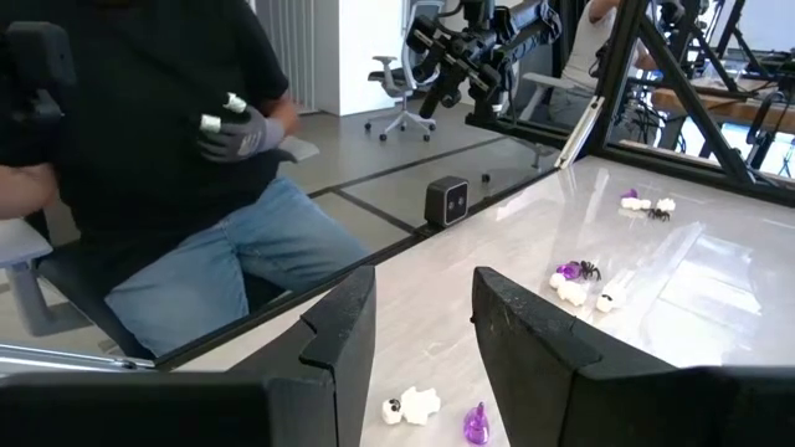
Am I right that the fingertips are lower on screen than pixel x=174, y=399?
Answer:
No.
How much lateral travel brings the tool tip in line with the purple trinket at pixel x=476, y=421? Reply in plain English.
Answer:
36 millimetres right, roughly.
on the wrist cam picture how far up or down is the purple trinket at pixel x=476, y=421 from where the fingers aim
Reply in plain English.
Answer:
It's 135 millimetres down.
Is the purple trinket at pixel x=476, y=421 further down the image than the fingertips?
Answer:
Yes.
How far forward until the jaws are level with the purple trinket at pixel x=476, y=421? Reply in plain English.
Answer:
That'd be 83 millimetres.
